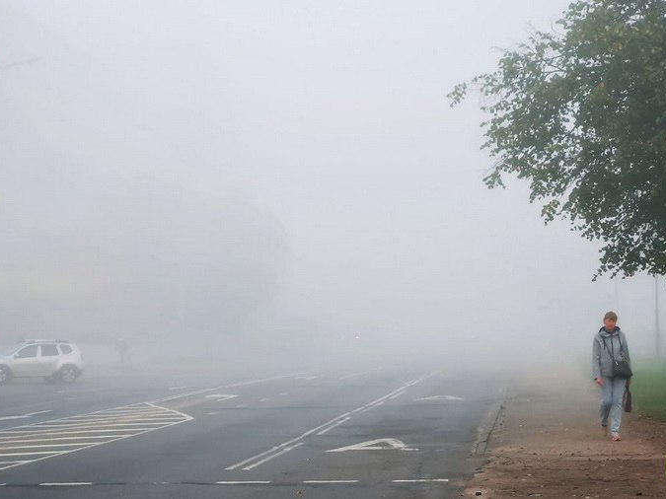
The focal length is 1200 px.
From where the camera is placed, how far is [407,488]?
13.6 metres

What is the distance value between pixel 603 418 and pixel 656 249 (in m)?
6.50

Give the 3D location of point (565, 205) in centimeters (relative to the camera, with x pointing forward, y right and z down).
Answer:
(2341, 457, -86)

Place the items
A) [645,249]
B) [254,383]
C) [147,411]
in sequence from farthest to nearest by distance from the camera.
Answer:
[254,383] → [147,411] → [645,249]

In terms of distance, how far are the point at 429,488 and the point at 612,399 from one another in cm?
561

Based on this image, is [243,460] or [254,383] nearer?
[243,460]

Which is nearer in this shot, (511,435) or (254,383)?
(511,435)

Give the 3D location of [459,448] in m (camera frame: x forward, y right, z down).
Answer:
(18.34, 1.94, 3.05)

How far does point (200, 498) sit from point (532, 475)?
3.95 m

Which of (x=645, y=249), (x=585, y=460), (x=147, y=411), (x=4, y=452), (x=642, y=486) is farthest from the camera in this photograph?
(x=147, y=411)

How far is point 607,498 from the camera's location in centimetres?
1190

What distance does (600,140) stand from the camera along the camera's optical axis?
21.5 metres

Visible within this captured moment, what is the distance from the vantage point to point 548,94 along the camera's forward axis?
23.3 metres

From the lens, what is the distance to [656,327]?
72.0 m

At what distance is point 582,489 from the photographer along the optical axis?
1266 centimetres

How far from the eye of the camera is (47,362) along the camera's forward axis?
47.4m

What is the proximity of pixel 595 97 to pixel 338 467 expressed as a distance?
8.86 metres

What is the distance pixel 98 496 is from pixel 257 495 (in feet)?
5.79

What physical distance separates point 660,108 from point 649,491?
10225mm

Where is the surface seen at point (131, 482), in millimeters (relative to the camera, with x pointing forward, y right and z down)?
(14537, -2426, 2814)

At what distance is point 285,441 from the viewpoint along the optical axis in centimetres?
2004

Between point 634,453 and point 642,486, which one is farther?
point 634,453

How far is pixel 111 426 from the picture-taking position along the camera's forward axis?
23.9m
